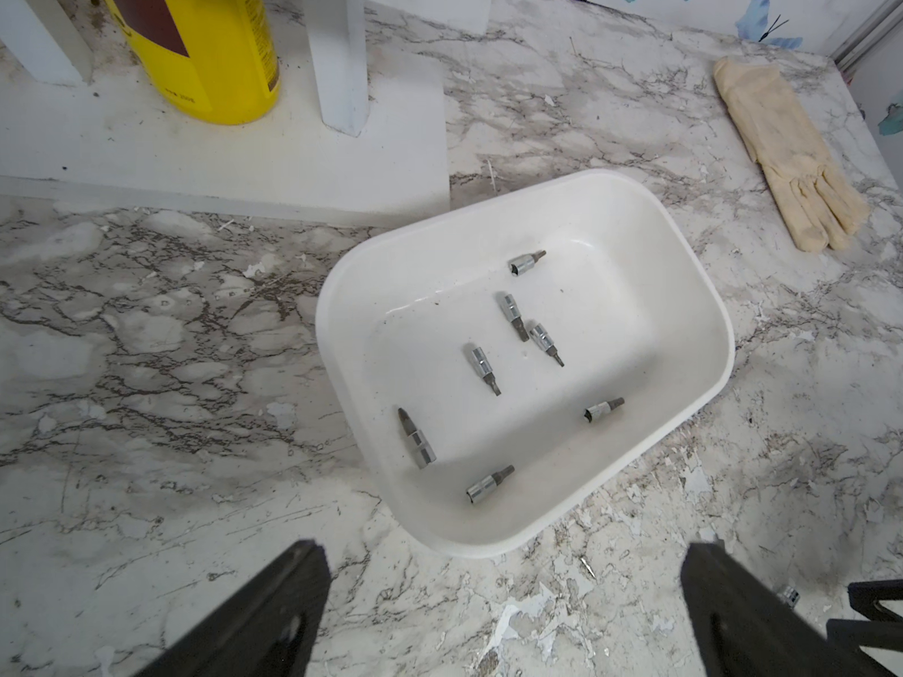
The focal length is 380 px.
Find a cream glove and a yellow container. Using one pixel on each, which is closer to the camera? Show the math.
Cream glove: pixel (824, 209), depth ~ 41.8 cm
Yellow container: pixel (202, 42), depth ~ 19.8 cm
Depths: 19.8 < 41.8
Closer to the camera: yellow container
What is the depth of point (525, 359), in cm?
27.8
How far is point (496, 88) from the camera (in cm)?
35.5
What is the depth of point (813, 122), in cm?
47.2
